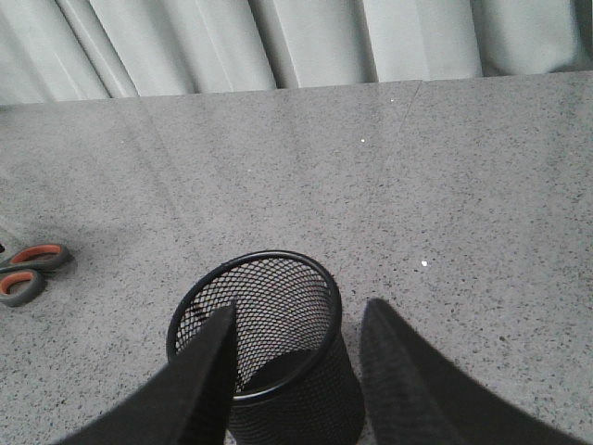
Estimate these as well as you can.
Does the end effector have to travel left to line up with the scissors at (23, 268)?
yep
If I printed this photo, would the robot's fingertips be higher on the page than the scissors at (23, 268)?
nope
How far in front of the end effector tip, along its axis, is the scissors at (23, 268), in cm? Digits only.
31.6
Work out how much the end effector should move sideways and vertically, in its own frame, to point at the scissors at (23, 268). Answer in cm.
left by 27.3, then down by 14.3
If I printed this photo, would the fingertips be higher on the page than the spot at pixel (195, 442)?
yep
